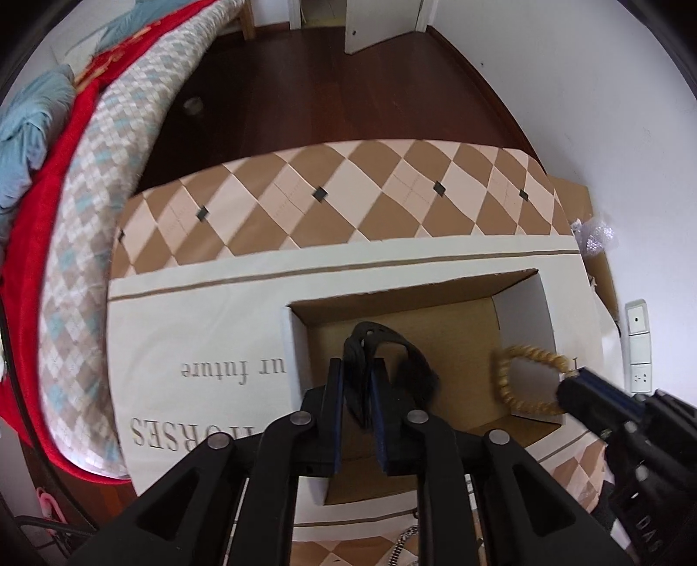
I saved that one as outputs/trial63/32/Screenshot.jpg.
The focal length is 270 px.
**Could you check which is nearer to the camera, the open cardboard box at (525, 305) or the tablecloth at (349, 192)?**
the open cardboard box

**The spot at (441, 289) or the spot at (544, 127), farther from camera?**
the spot at (544, 127)

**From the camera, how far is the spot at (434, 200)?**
24.6 cm

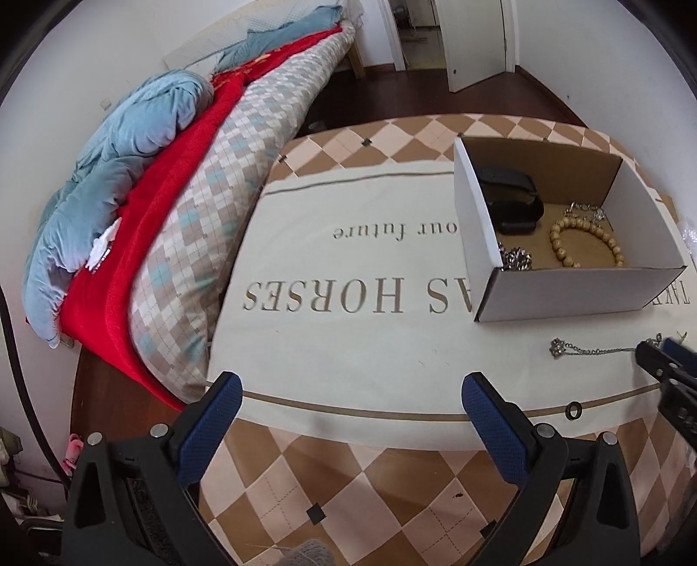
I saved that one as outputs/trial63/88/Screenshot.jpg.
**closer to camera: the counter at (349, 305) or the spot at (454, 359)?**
the spot at (454, 359)

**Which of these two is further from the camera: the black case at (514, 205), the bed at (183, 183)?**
the bed

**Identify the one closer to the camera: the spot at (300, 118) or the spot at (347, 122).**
the spot at (300, 118)

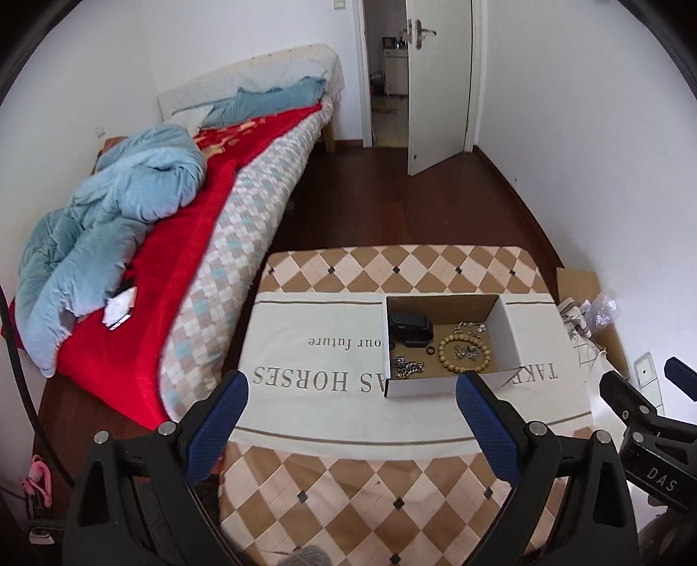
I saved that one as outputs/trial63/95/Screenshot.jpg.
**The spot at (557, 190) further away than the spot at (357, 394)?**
yes

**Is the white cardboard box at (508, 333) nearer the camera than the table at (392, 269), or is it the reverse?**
the white cardboard box

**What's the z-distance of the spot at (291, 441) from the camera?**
31.4 cm

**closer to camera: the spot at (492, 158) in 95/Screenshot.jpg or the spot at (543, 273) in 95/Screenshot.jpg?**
the spot at (543, 273) in 95/Screenshot.jpg

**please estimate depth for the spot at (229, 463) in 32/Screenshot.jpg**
5.9 cm

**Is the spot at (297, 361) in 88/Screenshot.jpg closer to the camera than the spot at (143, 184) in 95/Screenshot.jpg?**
yes

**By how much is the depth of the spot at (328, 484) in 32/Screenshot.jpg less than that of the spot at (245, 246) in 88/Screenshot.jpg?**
13.0 cm

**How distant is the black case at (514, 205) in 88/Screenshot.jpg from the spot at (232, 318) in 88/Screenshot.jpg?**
26.3 cm

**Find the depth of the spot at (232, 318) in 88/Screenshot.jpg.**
23.1 cm

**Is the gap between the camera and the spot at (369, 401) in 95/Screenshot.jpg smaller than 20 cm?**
no

